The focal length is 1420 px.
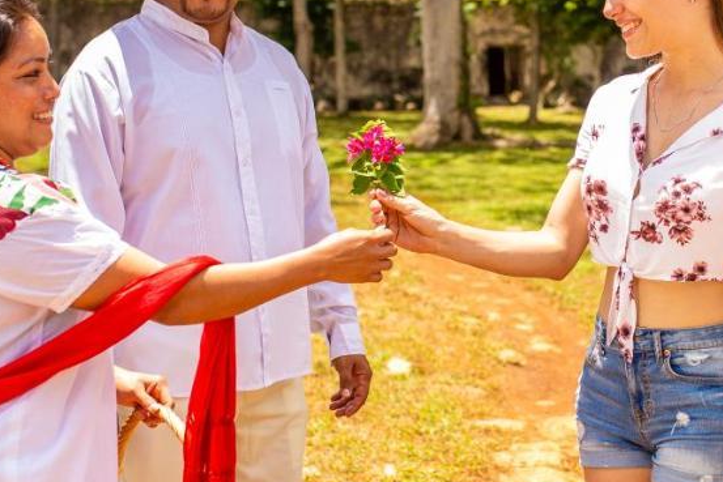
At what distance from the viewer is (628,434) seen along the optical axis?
2.97 m

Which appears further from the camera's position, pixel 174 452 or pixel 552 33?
pixel 552 33

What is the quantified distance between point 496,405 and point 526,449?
767mm

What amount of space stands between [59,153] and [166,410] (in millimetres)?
730

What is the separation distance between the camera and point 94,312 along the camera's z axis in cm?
263

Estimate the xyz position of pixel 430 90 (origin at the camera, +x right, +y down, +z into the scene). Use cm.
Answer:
(103, -223, 2104)

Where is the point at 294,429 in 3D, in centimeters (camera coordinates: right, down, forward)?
(-17, 50, 387)

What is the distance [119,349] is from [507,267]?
1016 millimetres

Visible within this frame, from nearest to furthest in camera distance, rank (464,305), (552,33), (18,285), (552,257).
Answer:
(18,285) < (552,257) < (464,305) < (552,33)

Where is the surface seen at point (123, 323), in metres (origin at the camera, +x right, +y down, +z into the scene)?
(-0.42, 0.14, 2.59)

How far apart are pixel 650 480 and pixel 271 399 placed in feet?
3.97

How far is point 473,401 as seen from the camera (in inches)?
285

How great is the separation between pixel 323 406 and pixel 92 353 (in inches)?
177

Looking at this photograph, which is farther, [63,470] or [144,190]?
[144,190]

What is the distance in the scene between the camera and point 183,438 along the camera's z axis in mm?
3013

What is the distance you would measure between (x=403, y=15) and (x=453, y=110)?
9326mm

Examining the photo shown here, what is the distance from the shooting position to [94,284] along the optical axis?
8.45 feet

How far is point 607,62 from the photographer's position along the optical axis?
28.9 meters

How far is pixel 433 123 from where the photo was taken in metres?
21.1

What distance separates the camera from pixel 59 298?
101 inches

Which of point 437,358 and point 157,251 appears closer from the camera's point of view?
point 157,251

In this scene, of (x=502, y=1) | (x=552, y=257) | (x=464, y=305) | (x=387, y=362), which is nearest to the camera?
(x=552, y=257)

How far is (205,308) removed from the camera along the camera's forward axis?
2.68 meters
